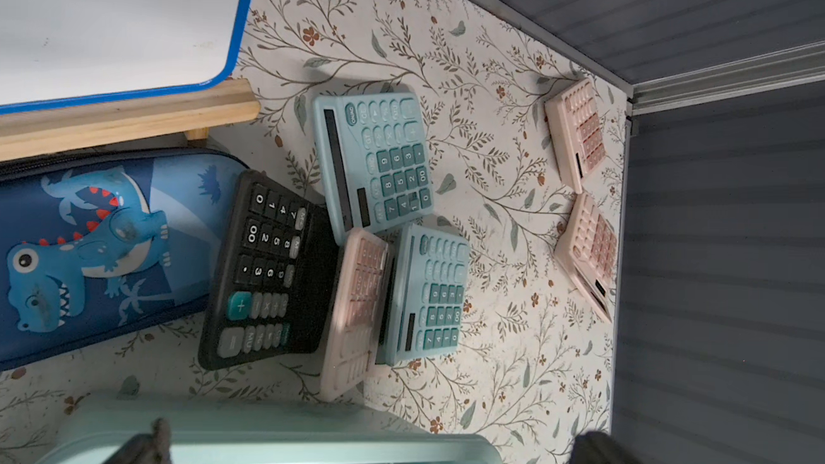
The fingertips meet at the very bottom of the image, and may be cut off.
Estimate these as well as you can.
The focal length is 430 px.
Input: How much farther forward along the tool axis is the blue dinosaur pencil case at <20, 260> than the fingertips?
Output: about 141 millimeters
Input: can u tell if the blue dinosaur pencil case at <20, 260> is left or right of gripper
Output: left
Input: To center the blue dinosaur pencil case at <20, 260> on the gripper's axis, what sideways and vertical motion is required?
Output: left by 193 millimeters / down by 42 millimeters
